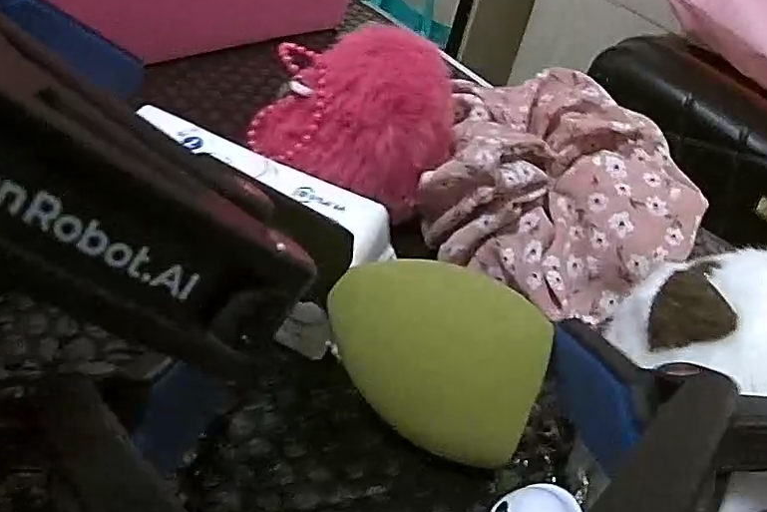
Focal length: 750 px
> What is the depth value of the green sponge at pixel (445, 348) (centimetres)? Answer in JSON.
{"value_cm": 14.5}
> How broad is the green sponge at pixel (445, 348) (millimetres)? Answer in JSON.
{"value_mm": 48}
